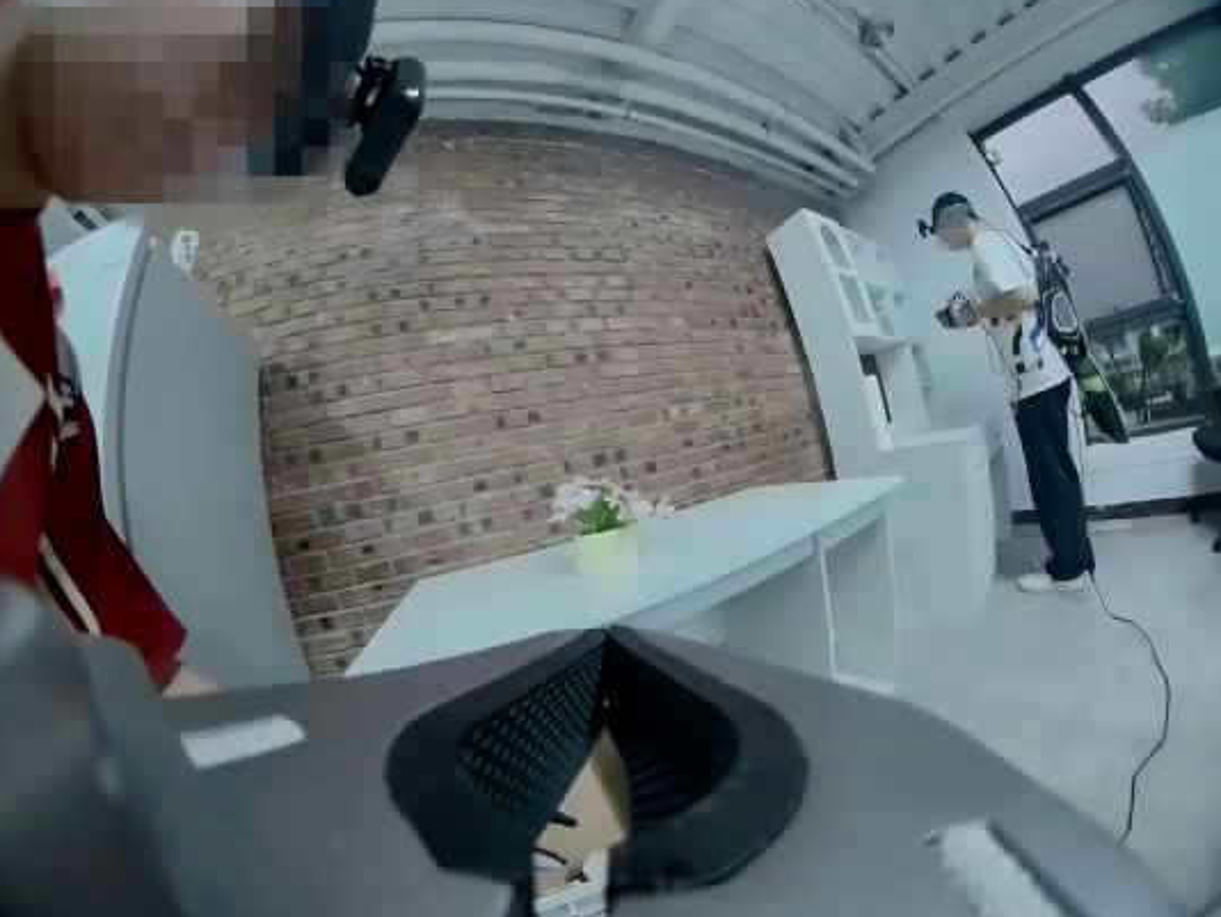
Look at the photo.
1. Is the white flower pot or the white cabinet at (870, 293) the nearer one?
the white flower pot
